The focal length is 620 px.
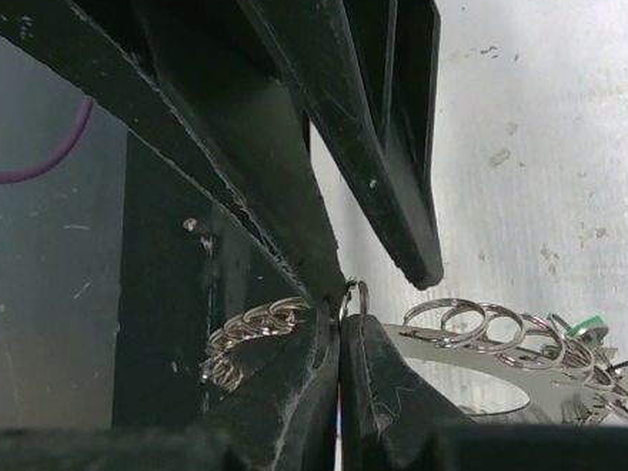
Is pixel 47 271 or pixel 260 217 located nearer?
pixel 260 217

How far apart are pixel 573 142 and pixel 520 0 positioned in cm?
8.8

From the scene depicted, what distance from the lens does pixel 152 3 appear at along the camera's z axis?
0.133m

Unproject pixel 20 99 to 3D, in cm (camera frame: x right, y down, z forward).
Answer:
(-22.7, -10.6, 49.7)

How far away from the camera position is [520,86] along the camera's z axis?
31.8 cm

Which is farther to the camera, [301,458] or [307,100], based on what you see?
[307,100]

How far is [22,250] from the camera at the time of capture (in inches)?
17.97

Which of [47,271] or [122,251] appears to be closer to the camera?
[122,251]

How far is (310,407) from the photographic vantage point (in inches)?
3.52

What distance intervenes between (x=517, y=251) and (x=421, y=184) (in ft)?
0.524

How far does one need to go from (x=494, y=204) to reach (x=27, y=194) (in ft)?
1.116

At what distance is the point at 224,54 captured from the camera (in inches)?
5.87

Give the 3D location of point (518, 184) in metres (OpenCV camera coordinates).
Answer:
(0.103, -0.025, 0.306)

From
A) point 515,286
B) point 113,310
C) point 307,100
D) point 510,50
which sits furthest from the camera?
point 113,310

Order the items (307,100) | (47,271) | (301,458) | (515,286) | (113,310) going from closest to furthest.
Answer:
(301,458) → (307,100) → (515,286) → (113,310) → (47,271)

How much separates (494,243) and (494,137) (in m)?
0.056

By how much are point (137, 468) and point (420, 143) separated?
139 mm

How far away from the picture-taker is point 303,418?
84mm

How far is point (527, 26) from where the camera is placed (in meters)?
0.324

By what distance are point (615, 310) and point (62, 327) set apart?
1.113ft

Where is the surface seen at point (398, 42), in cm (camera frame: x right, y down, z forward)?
(2.3, -5.2, 16.8)

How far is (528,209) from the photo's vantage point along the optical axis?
0.301m

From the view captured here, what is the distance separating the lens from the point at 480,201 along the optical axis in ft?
1.026
